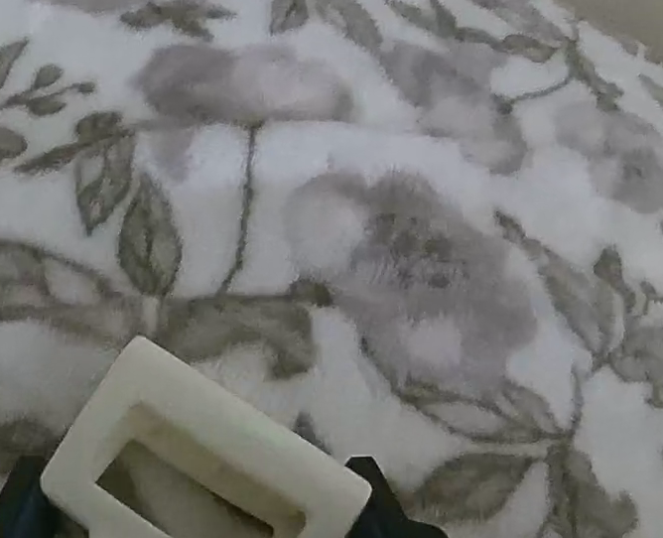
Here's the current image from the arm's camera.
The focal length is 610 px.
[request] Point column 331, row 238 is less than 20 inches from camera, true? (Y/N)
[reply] Y
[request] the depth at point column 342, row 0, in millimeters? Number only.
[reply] 224
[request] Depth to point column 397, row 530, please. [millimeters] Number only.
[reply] 92
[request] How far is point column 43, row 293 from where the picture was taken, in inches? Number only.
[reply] 5.2
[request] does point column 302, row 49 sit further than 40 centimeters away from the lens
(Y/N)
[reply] N
